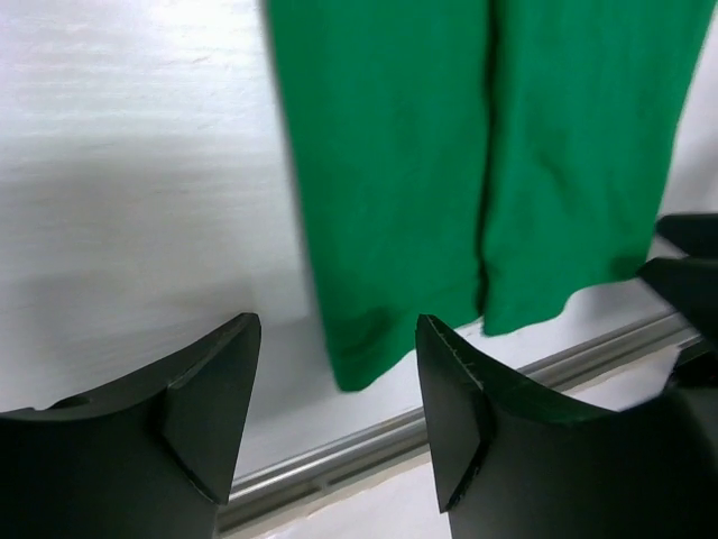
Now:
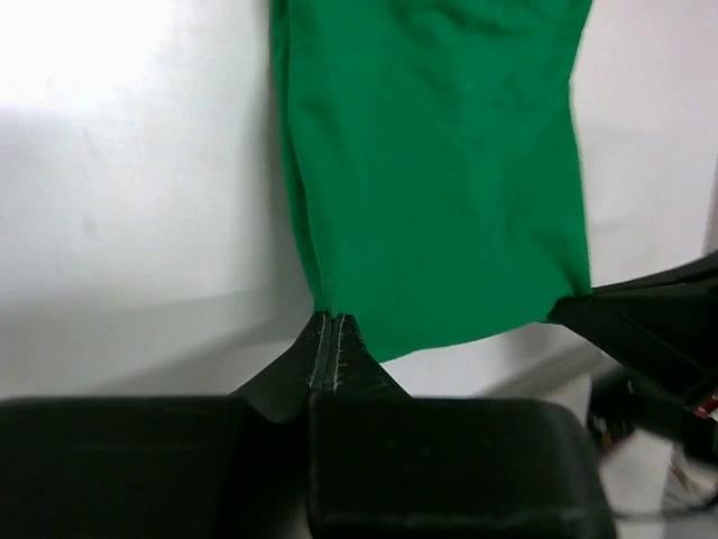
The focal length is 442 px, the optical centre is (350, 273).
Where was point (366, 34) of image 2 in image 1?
out of view
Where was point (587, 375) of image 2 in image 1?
[674, 341]
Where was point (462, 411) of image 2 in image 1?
on the gripper
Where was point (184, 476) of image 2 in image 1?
on the gripper
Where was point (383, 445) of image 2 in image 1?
on the gripper
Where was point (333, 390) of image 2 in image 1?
on the gripper
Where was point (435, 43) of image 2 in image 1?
out of view
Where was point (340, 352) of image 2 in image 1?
on the gripper
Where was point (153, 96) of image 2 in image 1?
out of view
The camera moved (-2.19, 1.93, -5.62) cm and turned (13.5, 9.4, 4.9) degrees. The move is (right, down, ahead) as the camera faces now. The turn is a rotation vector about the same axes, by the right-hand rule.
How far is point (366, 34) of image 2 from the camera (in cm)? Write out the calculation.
Match in image 1: out of view, so can't triangulate
Depth ≈ 18.7 cm
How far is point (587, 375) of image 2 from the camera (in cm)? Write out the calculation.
Match in image 1: (674, 341)
Lens distortion: small
With the camera's turn undone = (674, 341) rotated by (-13.5, -9.4, -4.9) degrees = (596, 416)
Disparity in y = 416 − 375 = 41 px
Pixels from centre = 416 − 273 = 143 px
Depth = (focal length × move down − pixels from centre × move ahead) / disparity = (442 × 1.93 − 143 × (-5.62)) / 41 = (853.06 − (-803.66)) / 41 = 1656.72 / 41 = 40.4 cm
